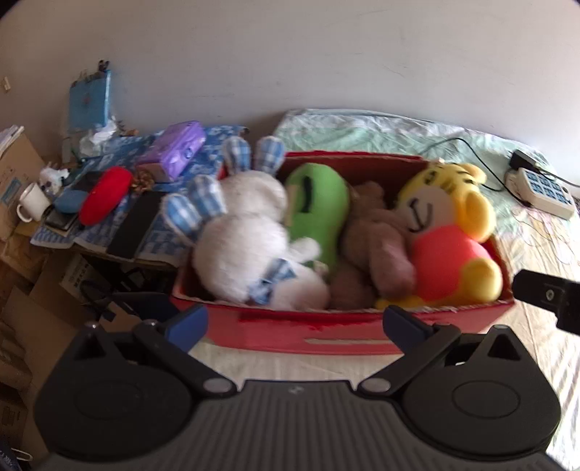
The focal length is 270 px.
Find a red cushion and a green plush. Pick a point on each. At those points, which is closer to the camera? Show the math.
Red cushion: at (104, 193), depth ≈ 43.8 cm
Green plush: at (318, 209), depth ≈ 25.7 cm
Comparison: 25.7 < 43.8
Closer: green plush
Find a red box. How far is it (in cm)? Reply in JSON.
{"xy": [326, 331], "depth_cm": 20.0}
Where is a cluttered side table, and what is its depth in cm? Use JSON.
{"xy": [123, 205], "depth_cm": 47.5}
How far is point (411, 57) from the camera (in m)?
0.47
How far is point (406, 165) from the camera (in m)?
0.29
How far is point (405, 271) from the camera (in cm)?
21.3
